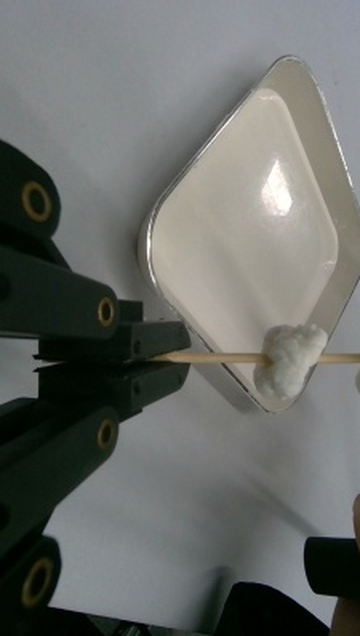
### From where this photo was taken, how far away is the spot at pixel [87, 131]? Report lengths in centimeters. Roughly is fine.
Around 13 cm.

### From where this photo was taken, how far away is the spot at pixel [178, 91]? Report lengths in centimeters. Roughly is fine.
Approximately 15 cm.

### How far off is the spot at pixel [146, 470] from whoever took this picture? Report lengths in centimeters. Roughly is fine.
Around 17 cm.

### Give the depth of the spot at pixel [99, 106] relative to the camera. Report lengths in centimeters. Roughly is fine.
13 cm or so.

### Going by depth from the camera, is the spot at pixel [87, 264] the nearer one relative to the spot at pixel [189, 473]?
yes

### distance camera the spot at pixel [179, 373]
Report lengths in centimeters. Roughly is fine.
Depth: 10 cm.

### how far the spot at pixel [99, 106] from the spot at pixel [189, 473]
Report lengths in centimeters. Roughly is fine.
I get 18 cm.

